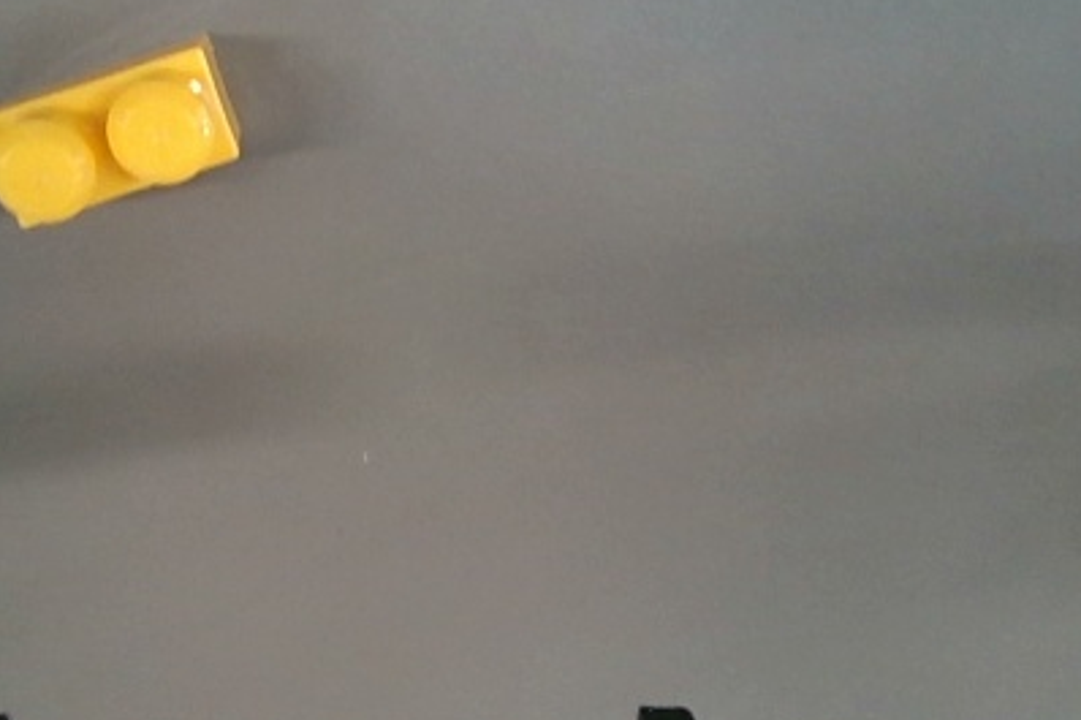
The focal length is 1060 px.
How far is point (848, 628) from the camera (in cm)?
42.4
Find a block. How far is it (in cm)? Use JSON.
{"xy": [137, 129], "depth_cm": 26.7}
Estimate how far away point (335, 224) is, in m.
0.335
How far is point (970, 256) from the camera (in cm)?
37.1
